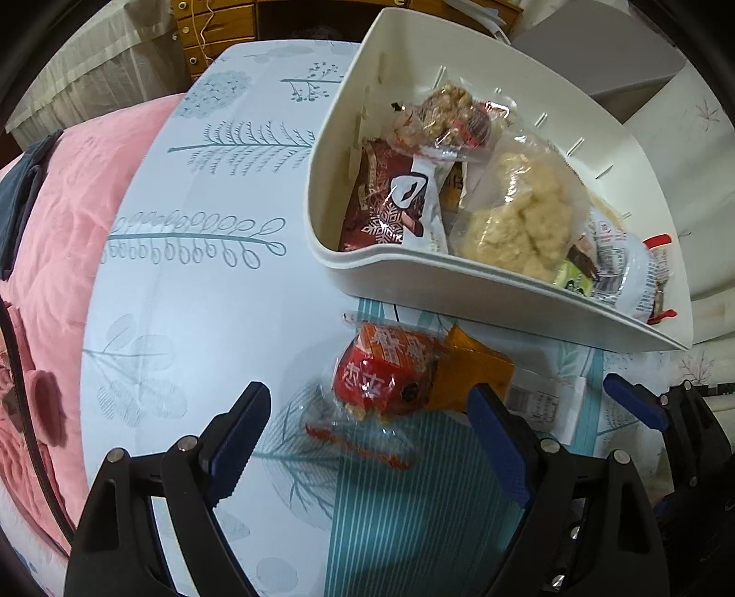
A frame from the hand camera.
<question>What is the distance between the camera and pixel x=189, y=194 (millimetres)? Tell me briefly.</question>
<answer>Approximately 164 millimeters.</answer>
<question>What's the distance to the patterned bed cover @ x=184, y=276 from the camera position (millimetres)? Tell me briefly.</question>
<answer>Somewhere near 153 millimeters.</answer>
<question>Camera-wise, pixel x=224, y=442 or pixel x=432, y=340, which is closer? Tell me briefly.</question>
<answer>That would be pixel x=224, y=442.</answer>
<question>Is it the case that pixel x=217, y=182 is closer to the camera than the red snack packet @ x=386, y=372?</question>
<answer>No</answer>
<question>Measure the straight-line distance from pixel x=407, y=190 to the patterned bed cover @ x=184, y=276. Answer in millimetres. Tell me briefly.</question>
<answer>I'd say 143 millimeters.</answer>
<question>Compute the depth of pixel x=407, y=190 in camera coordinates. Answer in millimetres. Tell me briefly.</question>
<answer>It's about 122 millimeters away.</answer>
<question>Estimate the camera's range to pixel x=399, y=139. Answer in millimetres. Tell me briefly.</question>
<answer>Pixel x=399, y=139 sits about 131 millimeters away.</answer>
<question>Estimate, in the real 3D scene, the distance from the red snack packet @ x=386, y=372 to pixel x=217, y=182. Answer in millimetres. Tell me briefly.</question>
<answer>Approximately 173 millimeters.</answer>
